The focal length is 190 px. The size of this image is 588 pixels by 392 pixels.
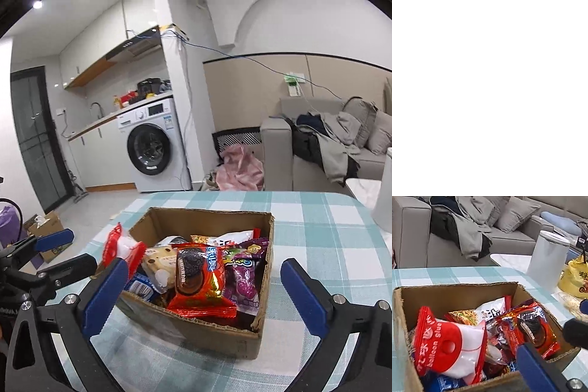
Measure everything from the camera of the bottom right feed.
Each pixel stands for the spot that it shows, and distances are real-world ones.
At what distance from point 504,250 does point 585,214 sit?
289.8 centimetres

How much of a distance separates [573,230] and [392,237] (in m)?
2.468

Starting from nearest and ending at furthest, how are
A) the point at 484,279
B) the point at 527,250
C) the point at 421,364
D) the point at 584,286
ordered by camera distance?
the point at 421,364 < the point at 484,279 < the point at 584,286 < the point at 527,250

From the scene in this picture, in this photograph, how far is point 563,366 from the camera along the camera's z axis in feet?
0.919

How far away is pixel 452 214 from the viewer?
58.38 inches

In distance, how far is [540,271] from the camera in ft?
2.941

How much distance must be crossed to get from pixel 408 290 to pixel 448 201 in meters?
1.567

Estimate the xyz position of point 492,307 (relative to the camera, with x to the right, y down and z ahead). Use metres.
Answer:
(0.005, 0.024, 0.351)

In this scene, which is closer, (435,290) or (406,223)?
(435,290)

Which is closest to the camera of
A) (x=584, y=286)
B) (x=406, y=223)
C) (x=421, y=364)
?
(x=421, y=364)

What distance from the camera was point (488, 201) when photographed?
1.789 metres

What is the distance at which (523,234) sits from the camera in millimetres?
2125

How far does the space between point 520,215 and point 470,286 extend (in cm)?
189.1

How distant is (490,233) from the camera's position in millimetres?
1747

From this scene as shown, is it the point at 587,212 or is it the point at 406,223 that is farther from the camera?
the point at 587,212

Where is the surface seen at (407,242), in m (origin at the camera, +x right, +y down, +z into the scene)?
(-0.622, -0.403, 1.324)

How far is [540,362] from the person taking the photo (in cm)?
11.3

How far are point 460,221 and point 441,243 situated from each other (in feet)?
0.770

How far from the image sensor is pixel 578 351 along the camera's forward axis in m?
0.270

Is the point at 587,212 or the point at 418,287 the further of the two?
the point at 587,212

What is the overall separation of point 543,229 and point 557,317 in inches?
68.13

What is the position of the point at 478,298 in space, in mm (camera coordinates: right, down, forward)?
(-21, 8, 354)

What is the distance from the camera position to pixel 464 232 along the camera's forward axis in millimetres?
1411
